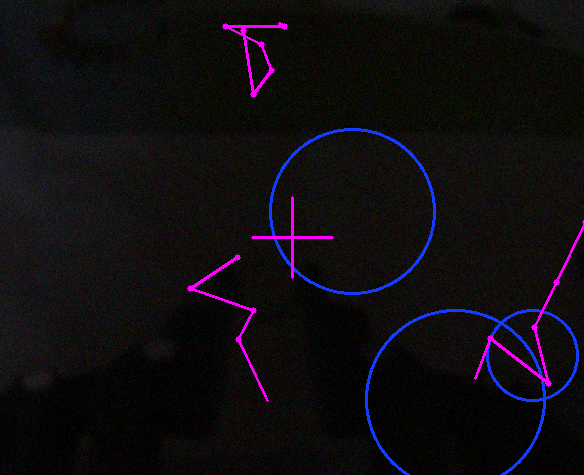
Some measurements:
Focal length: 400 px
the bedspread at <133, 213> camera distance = 15.2 cm
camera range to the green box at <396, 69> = 13.6 cm
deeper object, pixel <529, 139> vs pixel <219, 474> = Pixel <529, 139>
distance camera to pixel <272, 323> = 15.1 cm
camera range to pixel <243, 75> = 13.3 cm
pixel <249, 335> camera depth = 14.8 cm
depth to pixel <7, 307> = 13.2 cm
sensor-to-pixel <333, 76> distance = 13.8 cm
